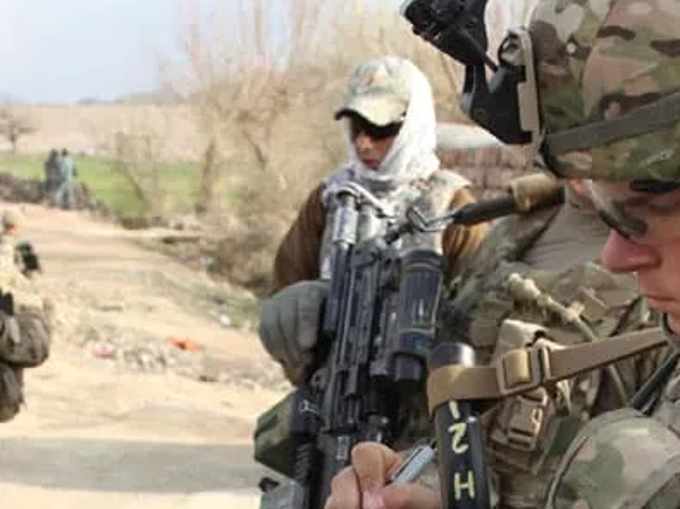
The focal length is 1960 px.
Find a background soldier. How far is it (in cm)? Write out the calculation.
Location: (381, 171)
Endpoints: (288, 377), (426, 78)
Size in pixels = √((426 - 288)² + (377 - 78)²) = 329 px
Real size ≈ 68.3 cm
Depth = focal length · real size / size in pixels = 1960 · 68.3 / 329 = 406.9 cm
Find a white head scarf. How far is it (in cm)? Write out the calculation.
Location: (403, 147)
Endpoints: (370, 191), (429, 81)
Size in pixels = √((429 - 370)² + (191 - 81)²) = 125 px
Real size ≈ 25.8 cm
Depth = focal length · real size / size in pixels = 1960 · 25.8 / 125 = 404.5 cm
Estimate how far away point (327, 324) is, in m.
3.592
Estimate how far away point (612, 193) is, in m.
2.150
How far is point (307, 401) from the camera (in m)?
3.552
